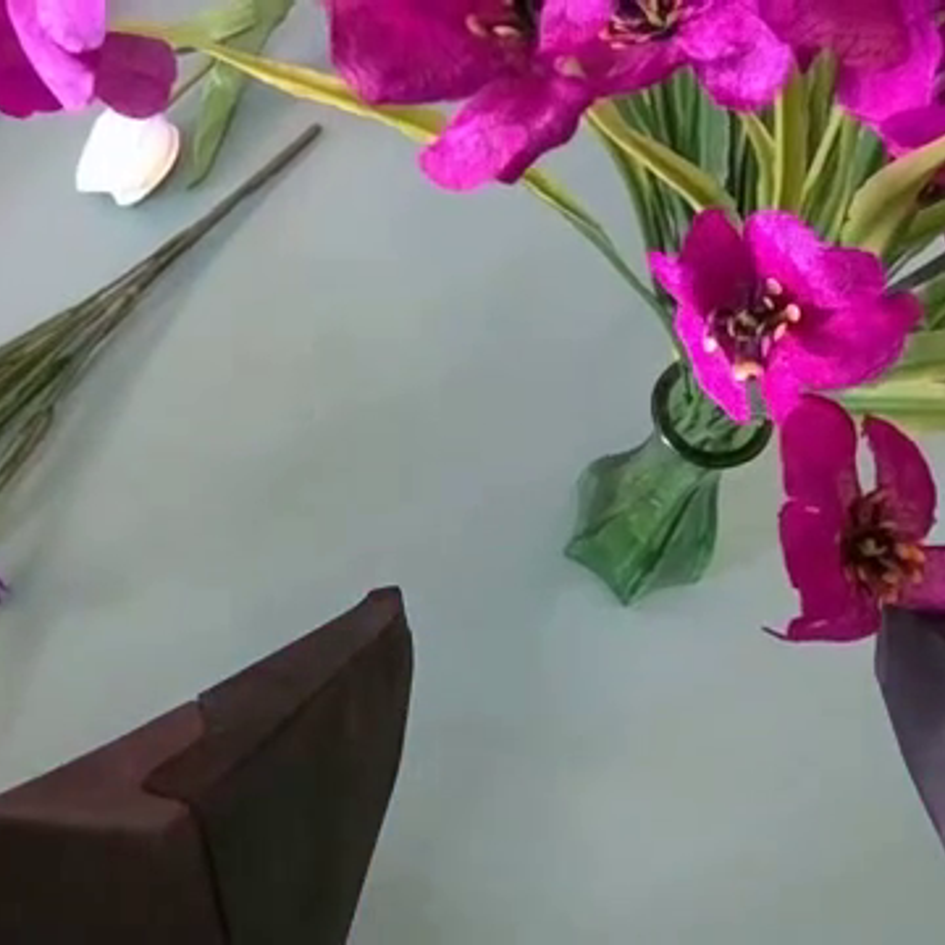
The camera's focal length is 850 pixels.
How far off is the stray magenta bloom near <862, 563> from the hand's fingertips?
2.8 centimeters
